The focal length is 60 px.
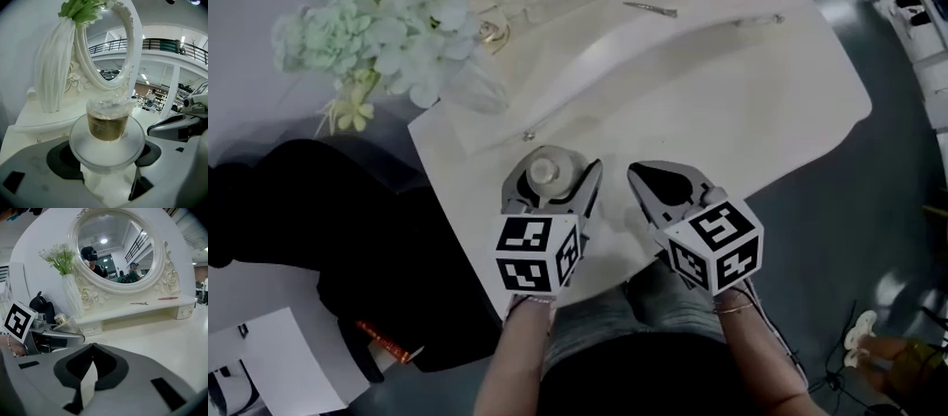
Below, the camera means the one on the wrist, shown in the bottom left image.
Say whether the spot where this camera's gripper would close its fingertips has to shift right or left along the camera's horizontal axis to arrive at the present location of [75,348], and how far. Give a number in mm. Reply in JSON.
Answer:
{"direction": "left", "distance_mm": 19}

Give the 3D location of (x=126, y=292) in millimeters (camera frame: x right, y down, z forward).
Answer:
(115, -95, 295)

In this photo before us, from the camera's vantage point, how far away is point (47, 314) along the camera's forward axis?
0.403 m

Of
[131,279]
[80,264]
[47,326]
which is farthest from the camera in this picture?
[131,279]

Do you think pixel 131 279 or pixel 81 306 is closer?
pixel 81 306

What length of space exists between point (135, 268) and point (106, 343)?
0.406 metres

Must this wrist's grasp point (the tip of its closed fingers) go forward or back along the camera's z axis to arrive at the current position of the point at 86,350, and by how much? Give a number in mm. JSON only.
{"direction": "back", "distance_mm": 24}

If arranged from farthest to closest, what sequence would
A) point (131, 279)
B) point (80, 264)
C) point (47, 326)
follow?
point (131, 279) → point (80, 264) → point (47, 326)

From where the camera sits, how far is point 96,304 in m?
0.340

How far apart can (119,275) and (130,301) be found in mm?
155

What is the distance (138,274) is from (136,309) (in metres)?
0.225

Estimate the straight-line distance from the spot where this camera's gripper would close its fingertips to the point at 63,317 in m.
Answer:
0.098

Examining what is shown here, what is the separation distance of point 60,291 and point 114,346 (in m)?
0.552

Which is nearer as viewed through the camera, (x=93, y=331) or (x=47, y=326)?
(x=47, y=326)

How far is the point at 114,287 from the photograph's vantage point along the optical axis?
0.951 ft

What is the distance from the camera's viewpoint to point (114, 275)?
1.009 feet

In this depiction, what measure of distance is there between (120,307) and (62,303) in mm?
480

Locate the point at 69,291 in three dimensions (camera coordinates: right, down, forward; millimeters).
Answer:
(-142, -90, 226)

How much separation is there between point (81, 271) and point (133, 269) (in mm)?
278

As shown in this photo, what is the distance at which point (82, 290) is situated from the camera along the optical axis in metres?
0.308

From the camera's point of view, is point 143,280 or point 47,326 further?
point 143,280

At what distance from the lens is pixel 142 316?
1.069ft

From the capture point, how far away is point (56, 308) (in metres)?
0.496

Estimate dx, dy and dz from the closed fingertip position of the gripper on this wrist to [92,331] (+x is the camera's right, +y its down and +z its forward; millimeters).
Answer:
(-28, 33, 164)

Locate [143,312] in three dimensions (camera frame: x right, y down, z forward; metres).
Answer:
(0.148, 0.000, 0.218)

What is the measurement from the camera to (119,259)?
0.285 metres

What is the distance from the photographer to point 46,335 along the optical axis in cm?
8.4
